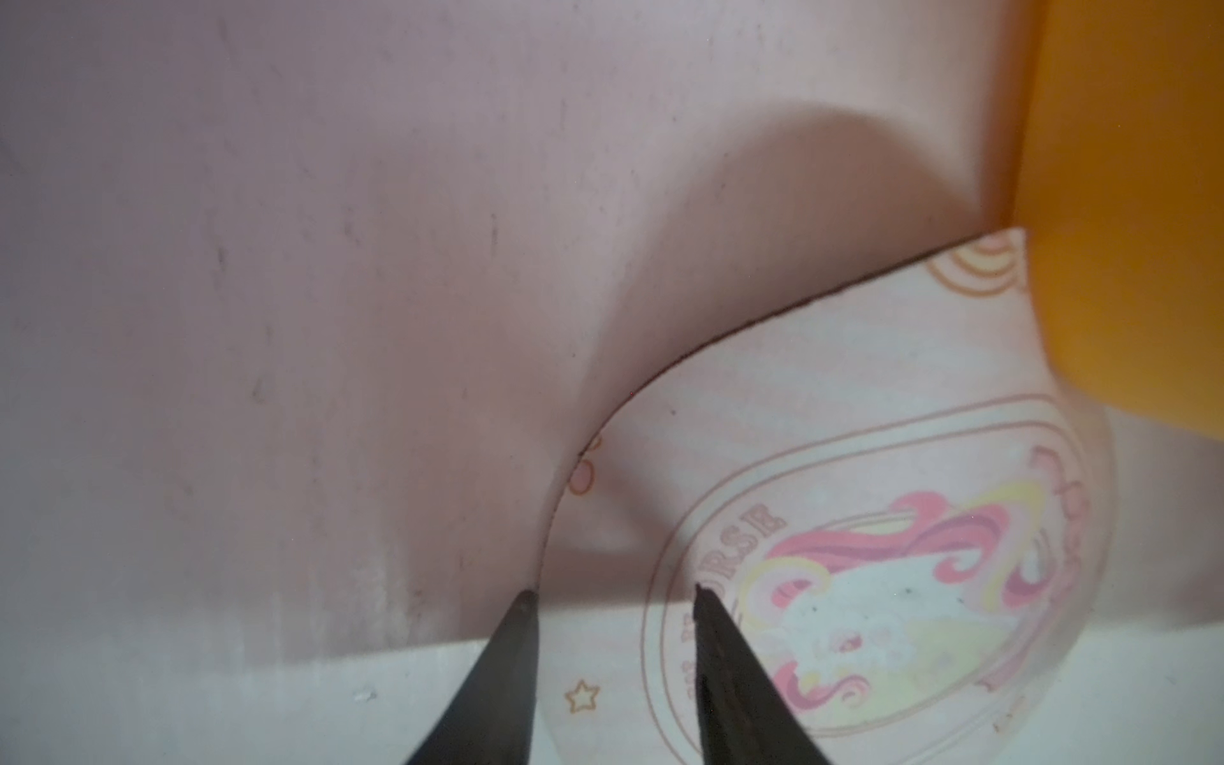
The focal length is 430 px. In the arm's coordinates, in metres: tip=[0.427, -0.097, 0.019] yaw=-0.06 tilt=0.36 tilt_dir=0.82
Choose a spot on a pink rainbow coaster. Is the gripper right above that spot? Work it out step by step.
Pink rainbow coaster: at (860, 468)
Where the gripper would land: (611, 619)
Error right in the image ≈ 0.055 m
Error up in the image ≈ 0.031 m
Image right, in the arm's axes = (cos(yaw), sin(yaw)) = (cos(-0.06), sin(-0.06)) = (0.998, -0.060)
Image up, in the arm's axes = (-sin(yaw), cos(yaw)) = (0.060, 0.998)
Move = error right × image right + error up × image up = 0.055 × (0.998, -0.060) + 0.031 × (0.060, 0.998) = (0.057, 0.028) m
New position = tip + move = (0.427, -0.097) + (0.057, 0.028) = (0.484, -0.069) m
Length of the move = √(0.057² + 0.028²) = 0.064 m
Lined up (within 0.02 m)? 0.064 ≥ 0.02, so no
